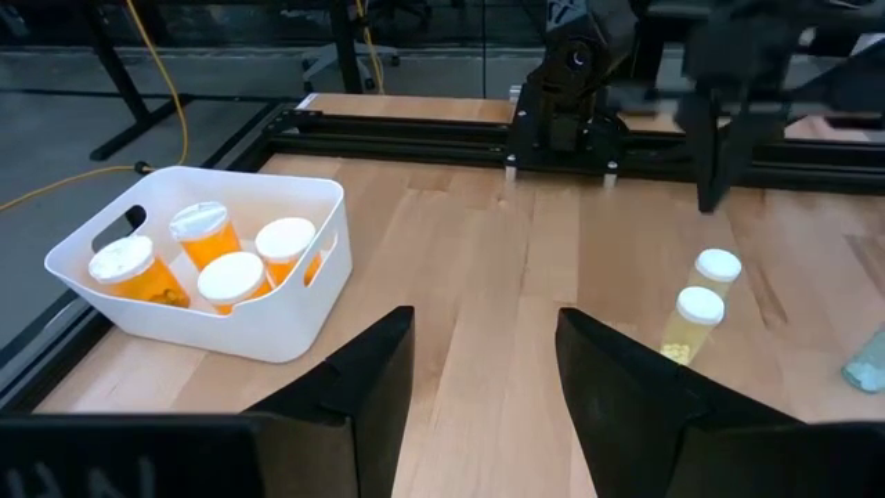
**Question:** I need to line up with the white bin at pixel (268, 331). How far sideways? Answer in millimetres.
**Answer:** left: 135

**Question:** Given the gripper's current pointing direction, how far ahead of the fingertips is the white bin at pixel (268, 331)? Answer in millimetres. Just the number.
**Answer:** 178

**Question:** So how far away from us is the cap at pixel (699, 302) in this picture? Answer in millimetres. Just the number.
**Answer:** 284

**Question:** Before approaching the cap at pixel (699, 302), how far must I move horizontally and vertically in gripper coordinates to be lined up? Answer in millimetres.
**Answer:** right: 150 / down: 71

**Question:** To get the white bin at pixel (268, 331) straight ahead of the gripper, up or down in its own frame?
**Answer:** down

